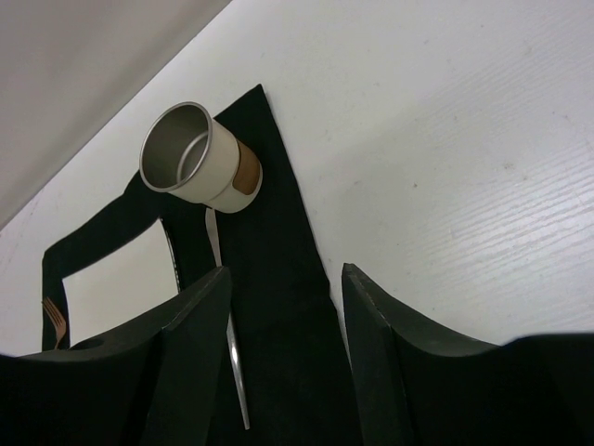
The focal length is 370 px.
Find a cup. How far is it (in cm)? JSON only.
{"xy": [195, 148], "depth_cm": 34.0}
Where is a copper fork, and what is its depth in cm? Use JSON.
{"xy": [58, 322], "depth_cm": 49.0}
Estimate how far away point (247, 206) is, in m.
0.34
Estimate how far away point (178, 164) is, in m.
0.34
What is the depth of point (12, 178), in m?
0.62
